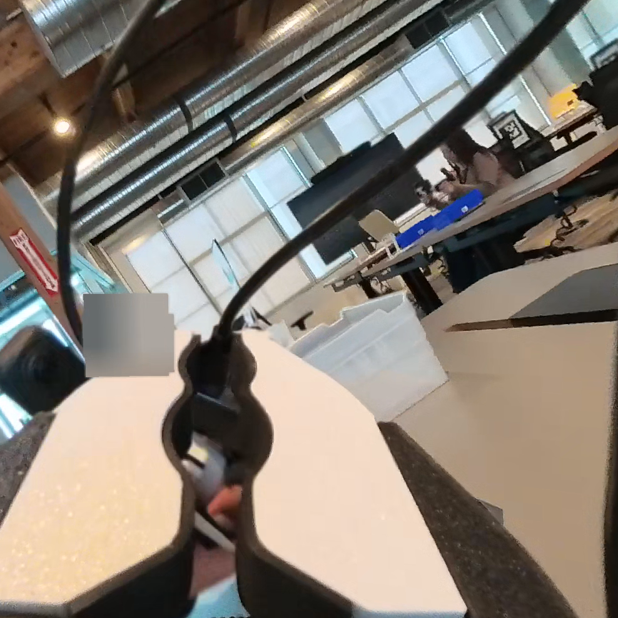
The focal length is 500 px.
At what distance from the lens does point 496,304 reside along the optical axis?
71.0 cm

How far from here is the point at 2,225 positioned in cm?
287.3

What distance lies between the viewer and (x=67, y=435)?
0.081m

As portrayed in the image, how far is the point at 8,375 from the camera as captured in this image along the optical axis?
0.242 meters

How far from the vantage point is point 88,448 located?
0.260 feet

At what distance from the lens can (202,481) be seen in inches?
9.93

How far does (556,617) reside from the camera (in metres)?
0.067

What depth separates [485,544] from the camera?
0.249 ft
